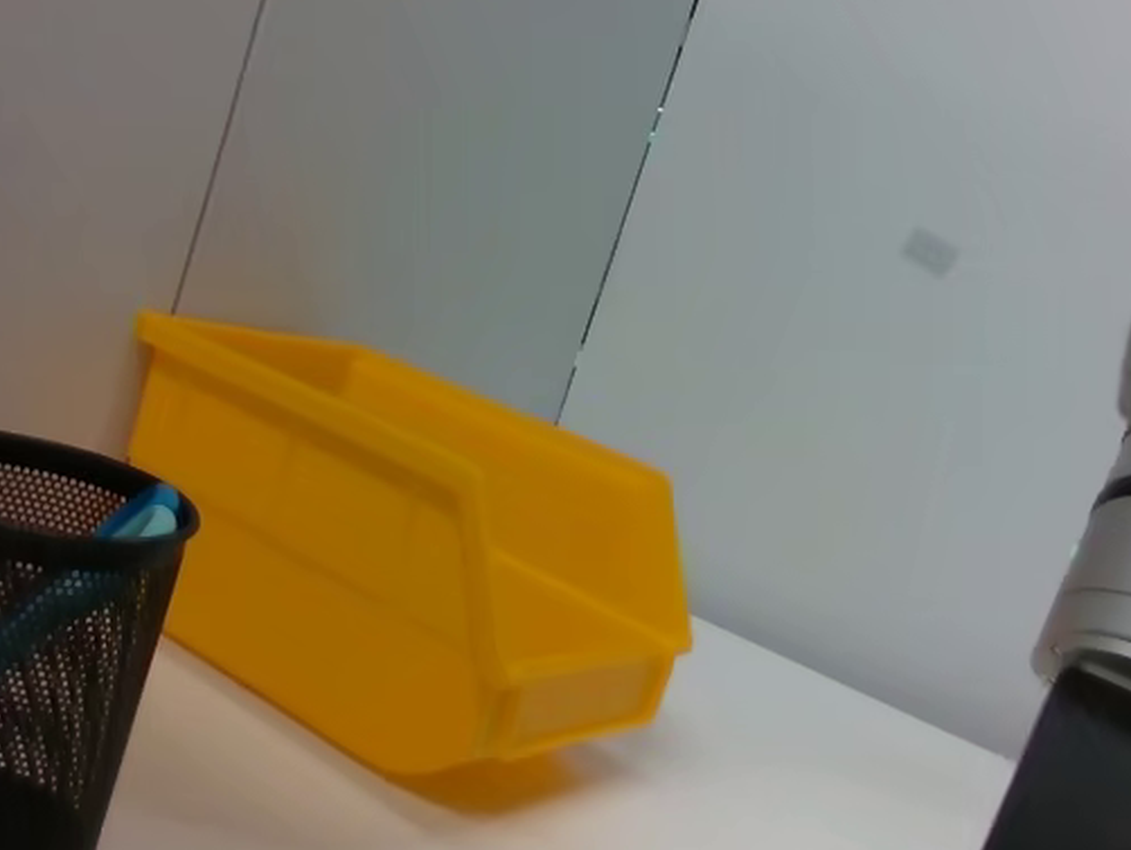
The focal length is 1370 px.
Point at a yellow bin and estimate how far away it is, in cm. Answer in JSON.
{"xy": [426, 571], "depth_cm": 46.7}
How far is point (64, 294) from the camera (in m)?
0.52
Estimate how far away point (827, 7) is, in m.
0.86
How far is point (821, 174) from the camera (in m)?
0.85
